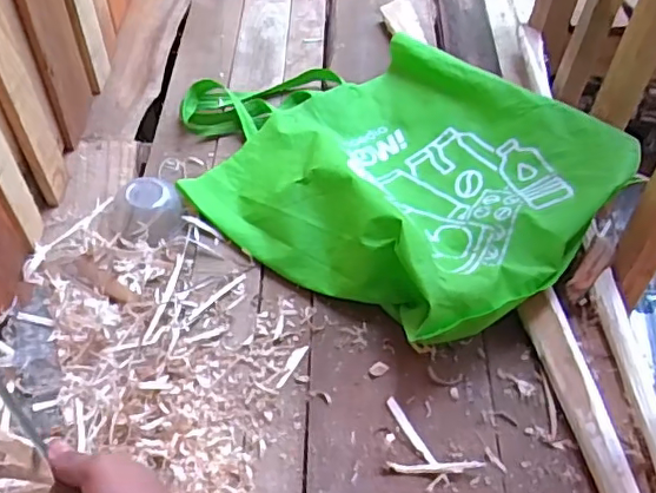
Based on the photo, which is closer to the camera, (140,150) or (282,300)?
(282,300)

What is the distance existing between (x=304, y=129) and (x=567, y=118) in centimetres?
36.0

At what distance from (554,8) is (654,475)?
754 millimetres

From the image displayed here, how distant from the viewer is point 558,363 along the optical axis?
0.710m

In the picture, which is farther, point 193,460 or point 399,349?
point 399,349

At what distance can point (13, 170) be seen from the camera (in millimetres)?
753

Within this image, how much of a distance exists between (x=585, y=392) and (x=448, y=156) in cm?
37.1

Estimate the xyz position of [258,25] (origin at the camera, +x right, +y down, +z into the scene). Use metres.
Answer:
(-0.125, -0.397, 1.180)

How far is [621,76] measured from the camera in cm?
88.6

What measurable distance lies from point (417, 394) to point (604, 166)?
37.1 centimetres

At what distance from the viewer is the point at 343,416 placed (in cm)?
69.6

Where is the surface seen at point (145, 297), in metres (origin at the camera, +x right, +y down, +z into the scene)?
(-0.214, 0.060, 0.766)

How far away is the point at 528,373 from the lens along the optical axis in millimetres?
727

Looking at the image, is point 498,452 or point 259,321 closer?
point 498,452

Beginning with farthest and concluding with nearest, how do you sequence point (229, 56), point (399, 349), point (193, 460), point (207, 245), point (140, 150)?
point (229, 56) → point (140, 150) → point (207, 245) → point (399, 349) → point (193, 460)

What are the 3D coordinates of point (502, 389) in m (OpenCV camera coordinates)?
(0.189, 0.155, 0.721)

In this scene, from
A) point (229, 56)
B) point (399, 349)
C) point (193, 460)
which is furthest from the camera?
point (229, 56)

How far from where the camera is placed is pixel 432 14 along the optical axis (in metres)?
1.202

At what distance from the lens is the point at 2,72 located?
731mm

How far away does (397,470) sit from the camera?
661 mm

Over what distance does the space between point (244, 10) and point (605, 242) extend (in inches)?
30.05

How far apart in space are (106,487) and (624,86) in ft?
2.627

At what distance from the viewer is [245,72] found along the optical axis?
3.592ft
